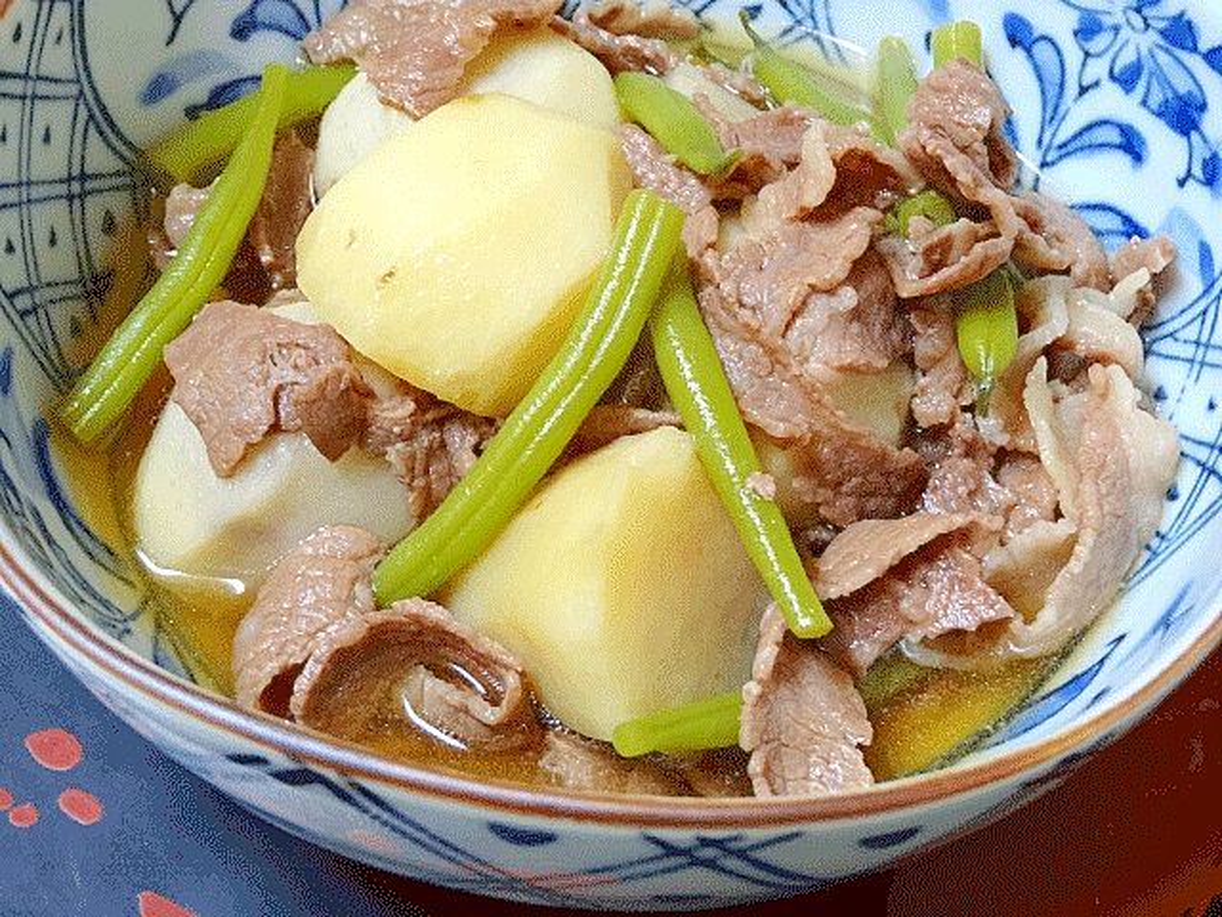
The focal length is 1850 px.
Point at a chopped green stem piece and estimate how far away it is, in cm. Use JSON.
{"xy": [543, 407], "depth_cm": 21.2}
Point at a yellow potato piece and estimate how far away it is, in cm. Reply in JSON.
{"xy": [466, 247], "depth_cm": 21.7}
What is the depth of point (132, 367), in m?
0.227
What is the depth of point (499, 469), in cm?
21.1
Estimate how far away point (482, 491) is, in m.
0.211
